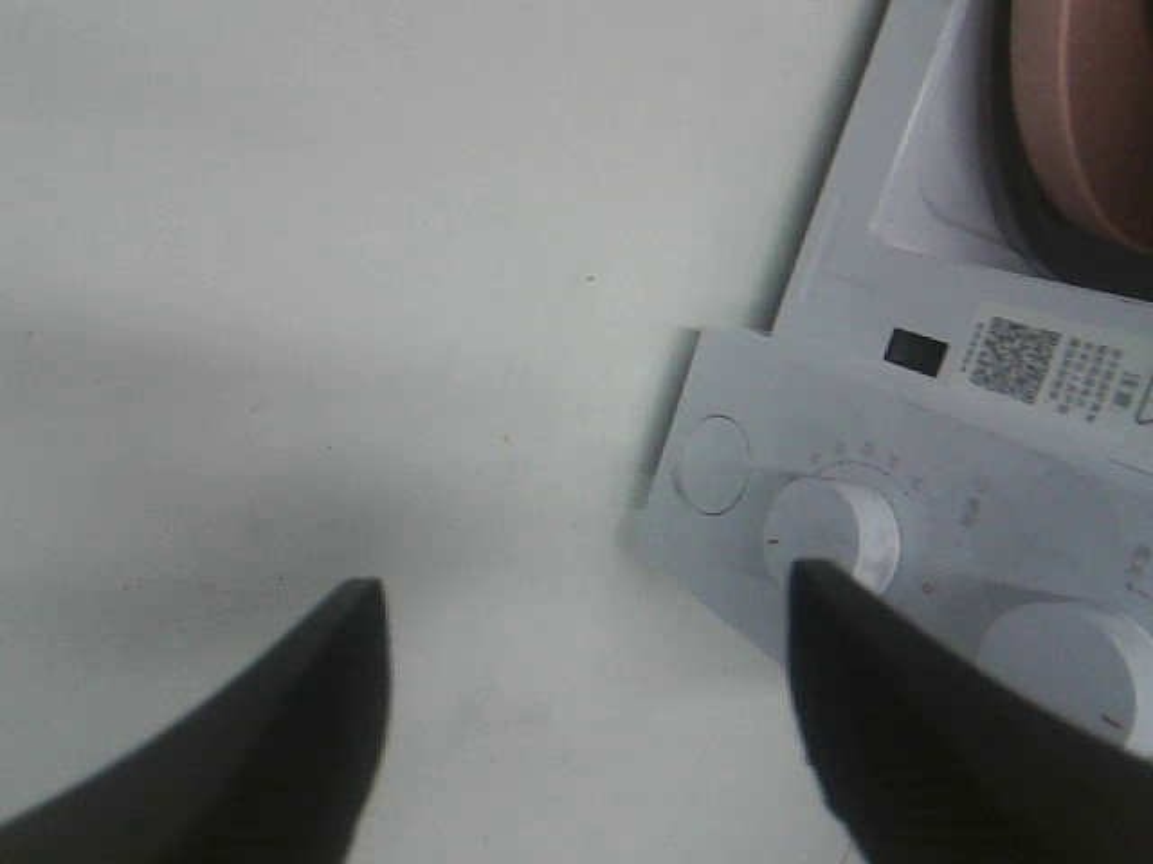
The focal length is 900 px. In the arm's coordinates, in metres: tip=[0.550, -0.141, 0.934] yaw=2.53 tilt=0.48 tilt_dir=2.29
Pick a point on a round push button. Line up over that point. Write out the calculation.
Round push button: at (714, 463)
Spot straight below the gripper: (279, 246)
Offset right in the image ≈ 0.128 m
Offset up in the image ≈ -0.082 m
Image right, in the arm's axes = (cos(yaw), sin(yaw)) = (cos(2.53), sin(2.53)) = (-0.819, 0.574)
Image up, in the arm's axes = (-sin(yaw), cos(yaw)) = (-0.574, -0.819)
Move = offset right * image right + offset up * image up = 0.128 * (-0.819, 0.574) + (-0.082) * (-0.574, -0.819) = (-0.058, 0.141) m
Goal = tip + move = (0.550, -0.141) + (-0.058, 0.141) = (0.492, 0.000) m
Distance to move = sqrt((-0.058)^2 + 0.141^2) = 0.152 m
Lined up before the move (within 0.02 m)? 0.152 >= 0.02, so no
